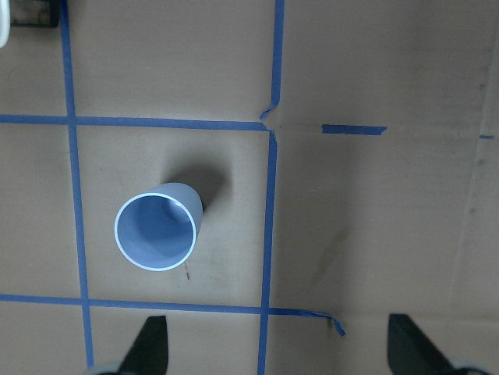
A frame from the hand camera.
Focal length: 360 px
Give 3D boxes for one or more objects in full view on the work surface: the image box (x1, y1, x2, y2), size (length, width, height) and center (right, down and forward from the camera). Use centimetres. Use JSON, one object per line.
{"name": "light blue cup", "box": [115, 183, 203, 271], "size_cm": [7.9, 7.8, 9.7], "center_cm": [-8.9, 3.4, 40.0]}

